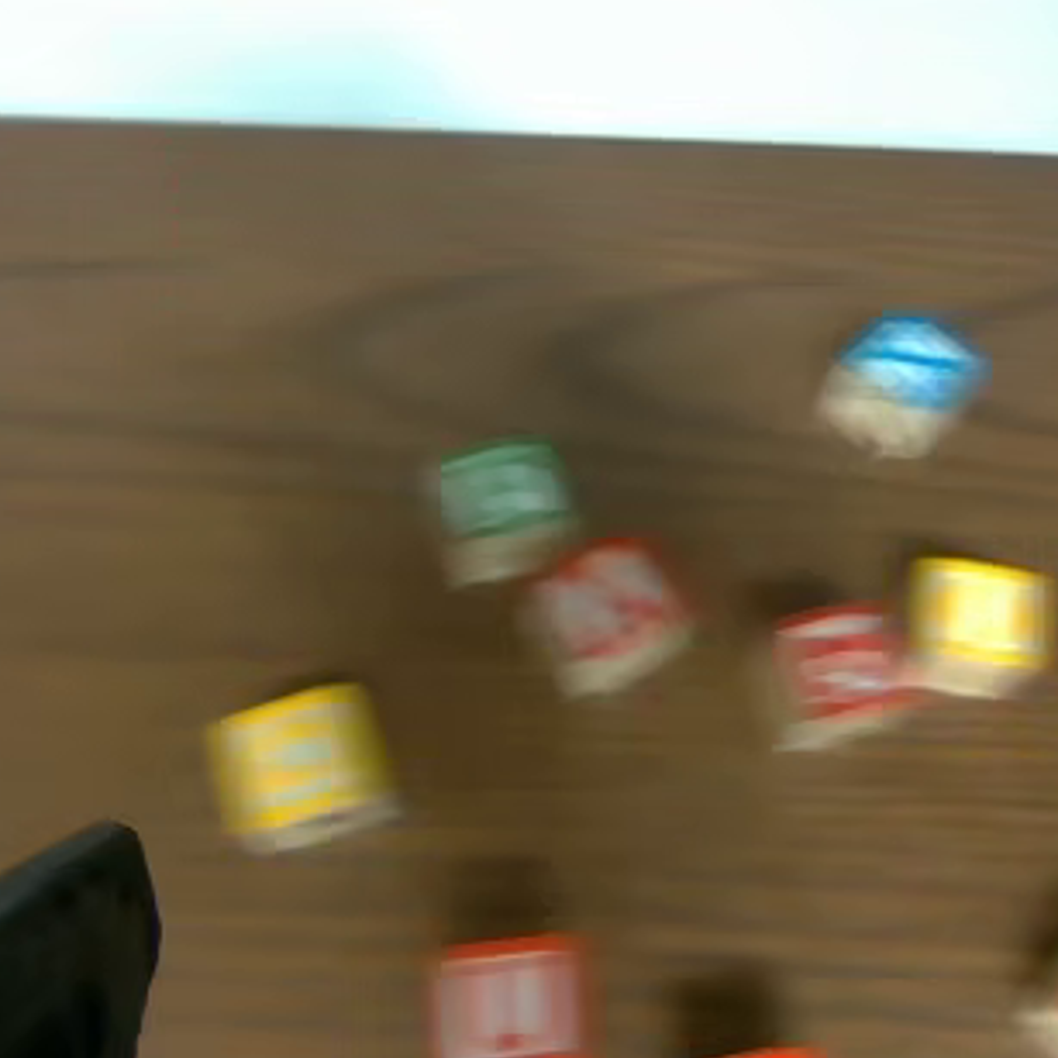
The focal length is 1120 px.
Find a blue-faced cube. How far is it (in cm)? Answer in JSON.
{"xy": [904, 380], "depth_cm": 35.6}
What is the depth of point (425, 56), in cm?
39.9
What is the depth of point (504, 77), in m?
0.409
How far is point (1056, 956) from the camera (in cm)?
30.8
